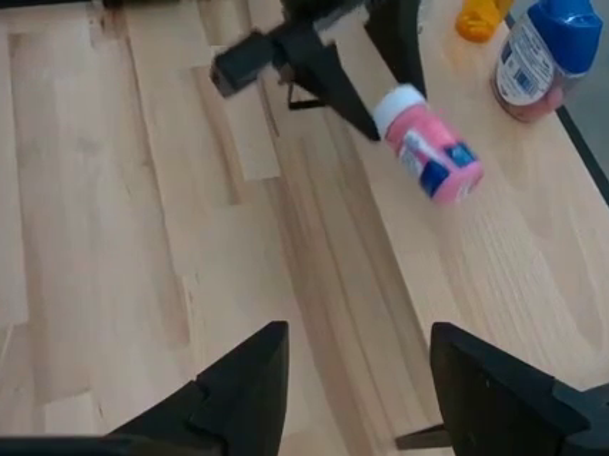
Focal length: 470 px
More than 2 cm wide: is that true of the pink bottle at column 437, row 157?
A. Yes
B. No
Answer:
A. Yes
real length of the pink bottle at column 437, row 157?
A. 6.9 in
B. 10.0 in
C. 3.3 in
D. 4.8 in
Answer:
C. 3.3 in
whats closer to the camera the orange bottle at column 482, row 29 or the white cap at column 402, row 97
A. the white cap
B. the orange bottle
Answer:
A. the white cap
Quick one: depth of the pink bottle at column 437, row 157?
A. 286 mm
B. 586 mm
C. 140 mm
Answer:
A. 286 mm
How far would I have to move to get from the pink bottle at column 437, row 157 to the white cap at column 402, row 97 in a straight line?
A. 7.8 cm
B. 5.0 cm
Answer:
B. 5.0 cm
